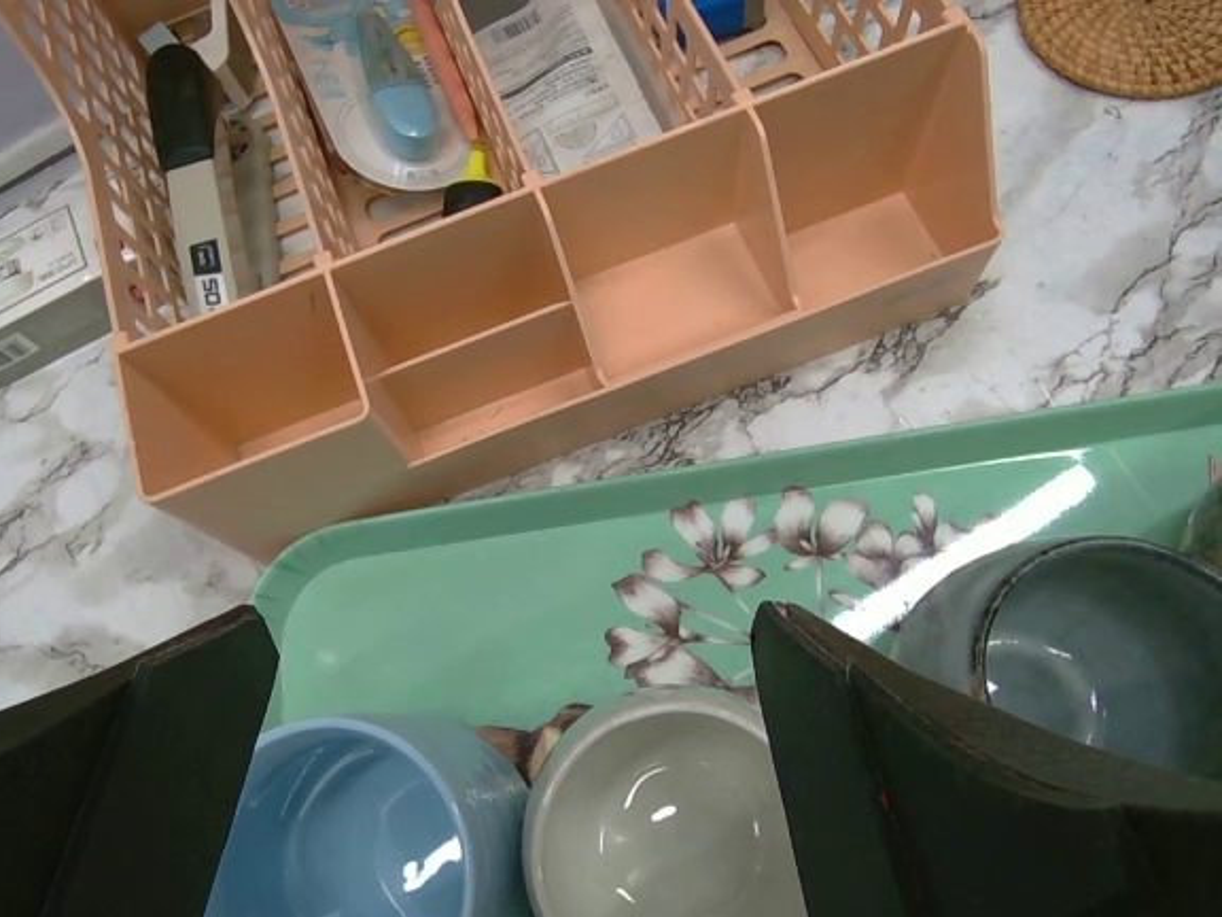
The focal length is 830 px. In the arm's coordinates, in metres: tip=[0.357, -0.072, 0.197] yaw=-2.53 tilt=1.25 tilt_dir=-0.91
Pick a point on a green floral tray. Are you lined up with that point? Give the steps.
Green floral tray: at (503, 610)
Going straight down, the gripper lands at: (581, 708)
Error right in the image ≈ -0.039 m
Error up in the image ≈ 0.051 m
Image right, in the arm's axes = (cos(yaw), sin(yaw)) = (cos(-2.53), sin(-2.53)) = (-0.819, -0.574)
Image up, in the arm's axes = (-sin(yaw), cos(yaw)) = (0.574, -0.819)
Move = error right · image right + error up · image up = -0.039 · (-0.819, -0.574) + 0.051 · (0.574, -0.819) = (0.061, -0.019) m
Goal = tip + move = (0.357, -0.072) + (0.061, -0.019) = (0.418, -0.091) m
Distance to move = √(0.061² + (-0.019)²) = 0.064 m
Lined up (within 0.02 m)? 0.064 ≥ 0.02, so no
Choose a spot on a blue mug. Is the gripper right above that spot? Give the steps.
Blue mug: at (370, 901)
Going straight down, the gripper lands at: (581, 708)
Error right in the image ≈ -0.088 m
Error up in the image ≈ -0.056 m
Image right, in the arm's axes = (cos(yaw), sin(yaw)) = (cos(-2.53), sin(-2.53)) = (-0.819, -0.574)
Image up, in the arm's axes = (-sin(yaw), cos(yaw)) = (0.574, -0.819)
Move = error right · image right + error up · image up = -0.088 · (-0.819, -0.574) + (-0.056) · (0.574, -0.819) = (0.040, 0.096) m
Goal = tip + move = (0.357, -0.072) + (0.040, 0.096) = (0.397, 0.024) m
Distance to move = √(0.040² + 0.096²) = 0.104 m
Lined up (within 0.02 m)? 0.104 ≥ 0.02, so no
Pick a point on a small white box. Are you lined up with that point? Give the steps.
Small white box: at (13, 296)
Going straight down, the gripper lands at: (581, 708)
Error right in the image ≈ -0.265 m
Error up in the image ≈ 0.200 m
Image right, in the arm's axes = (cos(yaw), sin(yaw)) = (cos(-2.53), sin(-2.53)) = (-0.819, -0.574)
Image up, in the arm's axes = (-sin(yaw), cos(yaw)) = (0.574, -0.819)
Move = error right · image right + error up · image up = -0.265 · (-0.819, -0.574) + 0.200 · (0.574, -0.819) = (0.332, -0.012) m
Goal = tip + move = (0.357, -0.072) + (0.332, -0.012) = (0.689, -0.084) m
Distance to move = √(0.332² + (-0.012)²) = 0.332 m
Lined up (within 0.02 m)? 0.332 ≥ 0.02, so no
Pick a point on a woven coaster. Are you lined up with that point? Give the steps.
Woven coaster: at (1121, 47)
Going straight down, the gripper lands at: (581, 708)
Error right in the image ≈ 0.245 m
Error up in the image ≈ 0.295 m
Image right, in the arm's axes = (cos(yaw), sin(yaw)) = (cos(-2.53), sin(-2.53)) = (-0.819, -0.574)
Image up, in the arm's axes = (-sin(yaw), cos(yaw)) = (0.574, -0.819)
Move = error right · image right + error up · image up = 0.245 · (-0.819, -0.574) + 0.295 · (0.574, -0.819) = (-0.031, -0.382) m
Goal = tip + move = (0.357, -0.072) + (-0.031, -0.382) = (0.326, -0.454) m
Distance to move = √((-0.031)² + (-0.382)²) = 0.383 m
Lined up (within 0.02 m)? 0.383 ≥ 0.02, so no
